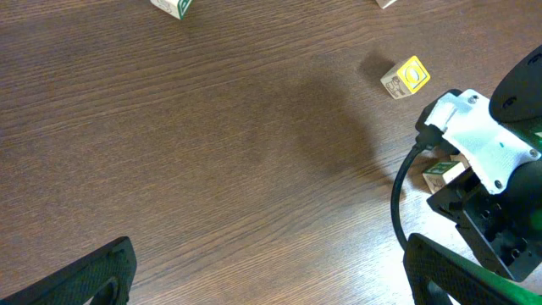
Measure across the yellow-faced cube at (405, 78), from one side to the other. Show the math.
Actual span ~ 3.6 cm
Opposite edges: (395, 65), (416, 92)
Apparent span = sqrt((416 - 395)**2 + (92 - 65)**2) = 34 px
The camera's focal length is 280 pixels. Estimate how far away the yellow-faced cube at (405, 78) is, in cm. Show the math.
Depth = focal length * actual span / apparent span = 280 * 3.6 / 34 = 29.6 cm
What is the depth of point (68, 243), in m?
0.250
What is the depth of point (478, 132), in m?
0.196
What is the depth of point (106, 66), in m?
0.260
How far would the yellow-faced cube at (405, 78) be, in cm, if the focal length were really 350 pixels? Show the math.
Depth = focal length * actual span / apparent span = 350 * 3.6 / 34 = 37.1 cm
